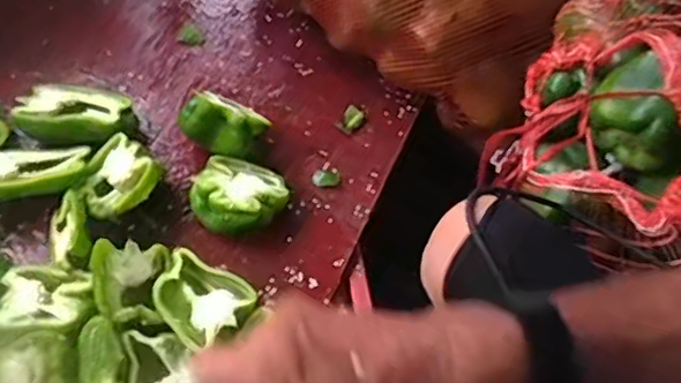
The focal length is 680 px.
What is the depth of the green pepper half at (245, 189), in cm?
69.8
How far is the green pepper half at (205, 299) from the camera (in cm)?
63.9
